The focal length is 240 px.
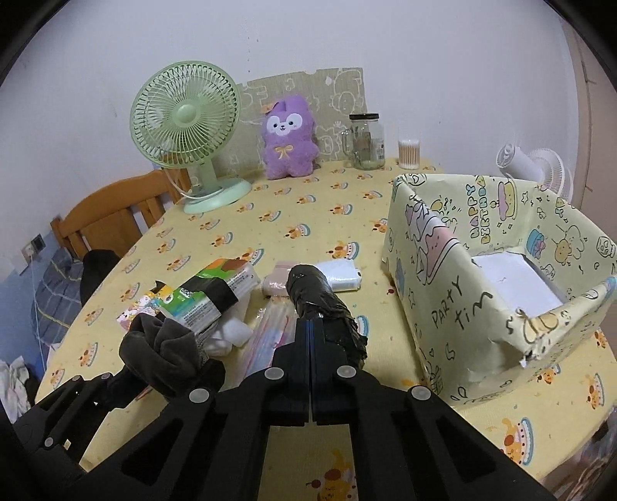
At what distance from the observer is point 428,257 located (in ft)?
0.383

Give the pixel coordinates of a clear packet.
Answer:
(270, 335)

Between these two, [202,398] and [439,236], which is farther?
[439,236]

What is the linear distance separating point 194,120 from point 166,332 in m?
0.390

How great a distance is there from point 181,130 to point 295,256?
1.027 feet

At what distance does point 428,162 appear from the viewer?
565 mm

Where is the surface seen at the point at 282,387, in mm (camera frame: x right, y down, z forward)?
(-9, 43, 76)

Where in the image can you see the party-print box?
(443, 293)

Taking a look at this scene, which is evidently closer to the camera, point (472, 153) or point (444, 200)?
point (444, 200)

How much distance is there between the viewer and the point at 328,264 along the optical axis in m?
0.232

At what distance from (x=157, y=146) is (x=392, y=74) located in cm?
61.3

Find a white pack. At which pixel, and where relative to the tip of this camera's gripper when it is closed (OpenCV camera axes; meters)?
(339,279), offset (0.029, -0.023, 0.087)

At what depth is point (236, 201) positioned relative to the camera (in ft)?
1.581

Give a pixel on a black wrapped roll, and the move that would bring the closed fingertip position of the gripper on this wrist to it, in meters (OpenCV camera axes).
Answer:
(322,305), offset (0.008, -0.013, 0.014)

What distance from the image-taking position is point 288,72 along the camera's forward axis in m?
0.481

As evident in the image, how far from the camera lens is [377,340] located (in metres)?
0.174

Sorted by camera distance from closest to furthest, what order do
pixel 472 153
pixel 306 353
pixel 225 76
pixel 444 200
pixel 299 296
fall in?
pixel 306 353, pixel 299 296, pixel 444 200, pixel 225 76, pixel 472 153

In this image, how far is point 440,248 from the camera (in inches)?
4.04

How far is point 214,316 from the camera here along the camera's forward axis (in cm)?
15.5

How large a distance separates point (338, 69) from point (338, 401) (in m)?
0.703

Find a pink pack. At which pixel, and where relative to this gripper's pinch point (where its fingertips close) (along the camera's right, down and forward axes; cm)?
(275, 283), offset (-3.0, -1.9, 9.4)

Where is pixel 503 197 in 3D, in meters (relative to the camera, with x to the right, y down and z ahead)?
(0.194, -0.067, 0.167)
